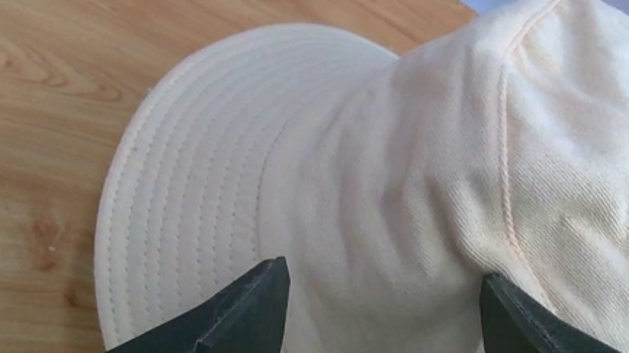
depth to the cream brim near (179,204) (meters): 0.198
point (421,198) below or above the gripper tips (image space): above
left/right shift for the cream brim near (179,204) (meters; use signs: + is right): -0.073
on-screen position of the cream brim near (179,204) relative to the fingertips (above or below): above
